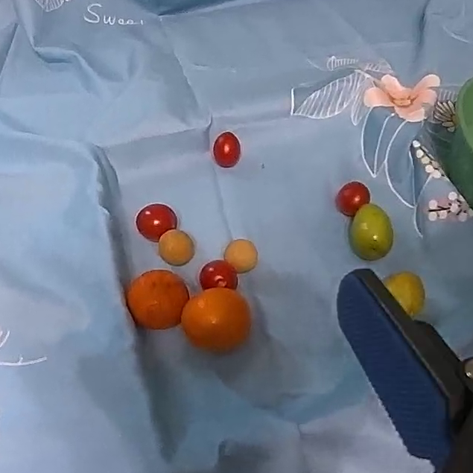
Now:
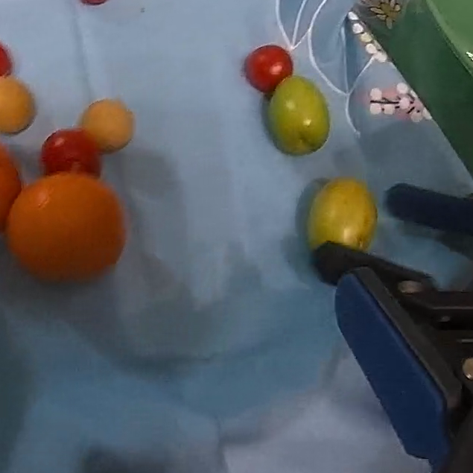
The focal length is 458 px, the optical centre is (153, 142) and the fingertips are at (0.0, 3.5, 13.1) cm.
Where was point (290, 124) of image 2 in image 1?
[364, 239]
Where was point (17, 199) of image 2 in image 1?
[186, 304]
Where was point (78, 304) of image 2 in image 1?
[222, 365]
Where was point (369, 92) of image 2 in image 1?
[428, 204]
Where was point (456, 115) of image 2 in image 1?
out of view
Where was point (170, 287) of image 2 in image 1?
[282, 354]
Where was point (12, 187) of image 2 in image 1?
[183, 297]
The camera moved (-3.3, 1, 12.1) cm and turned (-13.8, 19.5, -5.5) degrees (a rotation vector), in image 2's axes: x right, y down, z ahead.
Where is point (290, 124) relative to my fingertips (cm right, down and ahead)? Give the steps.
In image 1: (364, 239)
Lens distortion: too large to triangulate
Estimated depth ~ 23.1 cm
Right of the camera ~ 7.1 cm
Down from the camera ~ -1.0 cm
Offset = (right, down, depth) - fingertips = (7.1, -1.0, 23.1) - (0.0, 3.5, 13.1) = (7.1, -4.5, 10.0) cm
If I closed now, would that point be between the fingertips? no
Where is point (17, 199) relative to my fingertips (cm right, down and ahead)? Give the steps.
In image 1: (186, 304)
Lens distortion: too large to triangulate
Estimated depth ~ 16.3 cm
Right of the camera ~ -5.0 cm
Down from the camera ~ 2.1 cm
Offset = (right, down, depth) - fingertips = (-5.0, 2.1, 16.3) - (0.0, 3.5, 13.1) = (-5.0, -1.4, 3.2) cm
If I closed now, would that point be between the fingertips? no
